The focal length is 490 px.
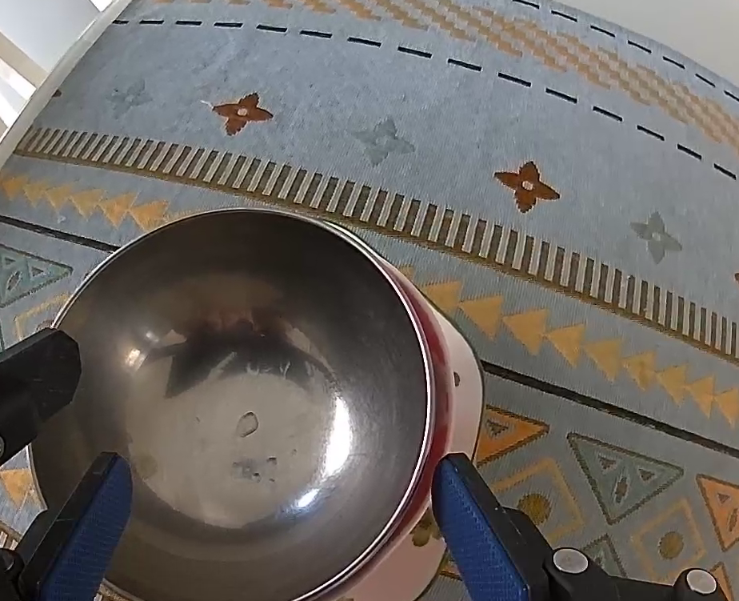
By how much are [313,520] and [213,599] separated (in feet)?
0.12

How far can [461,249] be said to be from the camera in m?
0.28

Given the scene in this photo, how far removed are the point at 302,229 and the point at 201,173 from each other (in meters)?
0.19

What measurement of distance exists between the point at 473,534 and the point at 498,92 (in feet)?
1.04

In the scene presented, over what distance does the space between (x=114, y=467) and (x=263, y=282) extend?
0.07 m

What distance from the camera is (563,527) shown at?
22.1 centimetres

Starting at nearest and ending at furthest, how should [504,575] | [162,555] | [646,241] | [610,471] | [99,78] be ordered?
[504,575], [162,555], [610,471], [646,241], [99,78]

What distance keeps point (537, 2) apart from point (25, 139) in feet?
1.51

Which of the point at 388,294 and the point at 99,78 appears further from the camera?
the point at 99,78

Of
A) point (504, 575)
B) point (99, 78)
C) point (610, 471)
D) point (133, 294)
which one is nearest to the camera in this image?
point (504, 575)

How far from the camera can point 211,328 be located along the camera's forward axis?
0.483 feet

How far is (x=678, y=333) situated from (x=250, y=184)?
28.1 cm

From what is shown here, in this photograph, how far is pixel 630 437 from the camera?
9.42 inches

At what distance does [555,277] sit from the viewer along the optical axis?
0.897 ft

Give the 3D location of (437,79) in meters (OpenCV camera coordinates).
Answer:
(0.054, -0.158, 0.330)

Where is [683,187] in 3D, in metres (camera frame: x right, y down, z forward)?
(0.238, -0.085, 0.308)

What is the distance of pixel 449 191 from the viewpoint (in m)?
0.29

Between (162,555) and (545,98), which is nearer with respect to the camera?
(162,555)

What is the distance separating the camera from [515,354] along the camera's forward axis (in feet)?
0.83

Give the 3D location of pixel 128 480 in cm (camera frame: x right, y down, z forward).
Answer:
(-5.2, 4.0, 9.5)

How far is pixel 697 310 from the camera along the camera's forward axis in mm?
271

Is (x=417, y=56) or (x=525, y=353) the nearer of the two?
(x=525, y=353)

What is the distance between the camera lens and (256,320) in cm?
14.7
